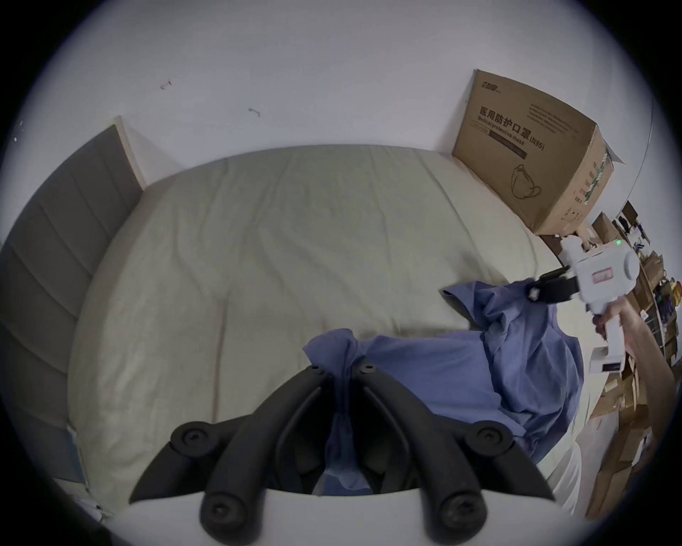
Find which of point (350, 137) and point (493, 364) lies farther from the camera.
point (350, 137)
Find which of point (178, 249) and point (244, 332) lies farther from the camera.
point (178, 249)
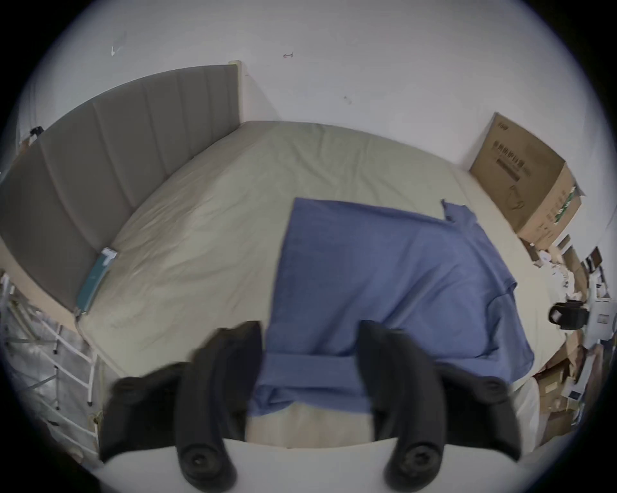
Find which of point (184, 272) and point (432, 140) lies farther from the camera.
point (432, 140)
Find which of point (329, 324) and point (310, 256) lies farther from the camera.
point (310, 256)
